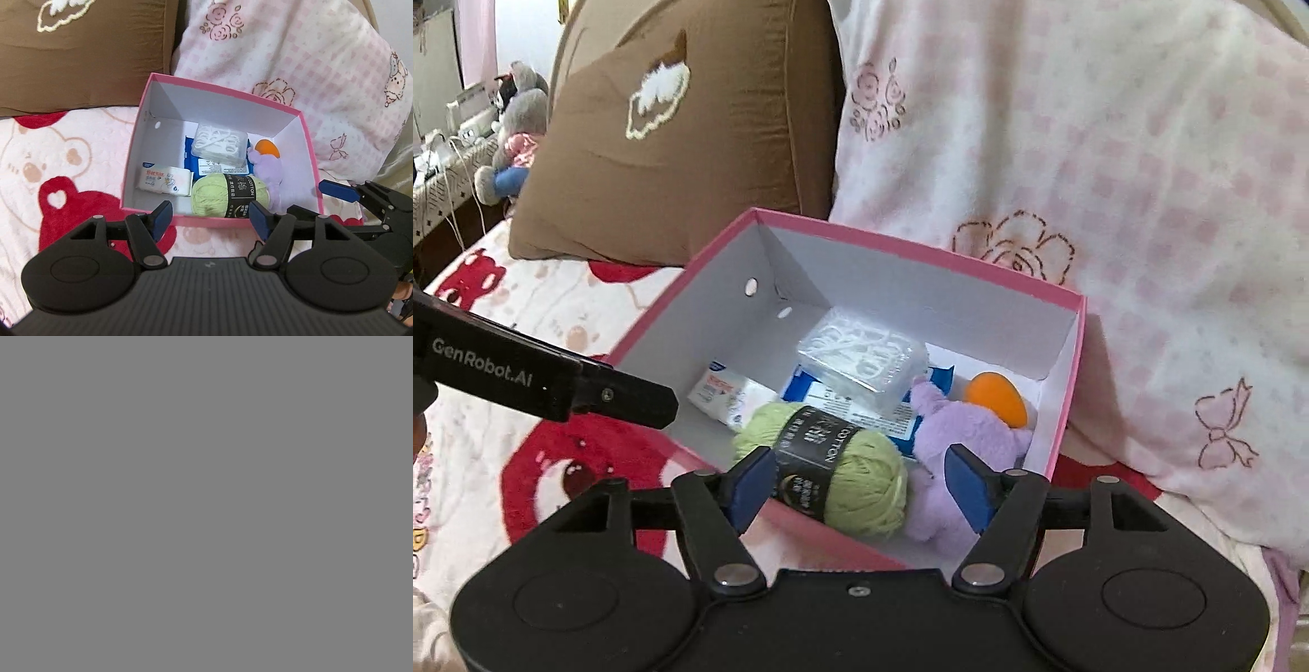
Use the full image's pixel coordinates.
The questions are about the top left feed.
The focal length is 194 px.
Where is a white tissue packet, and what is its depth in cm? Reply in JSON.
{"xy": [166, 181], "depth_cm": 28.9}
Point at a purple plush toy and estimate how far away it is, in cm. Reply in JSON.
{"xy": [270, 171], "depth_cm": 32.6}
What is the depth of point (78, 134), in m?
0.288
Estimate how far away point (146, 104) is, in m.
0.275
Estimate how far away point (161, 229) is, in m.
0.111
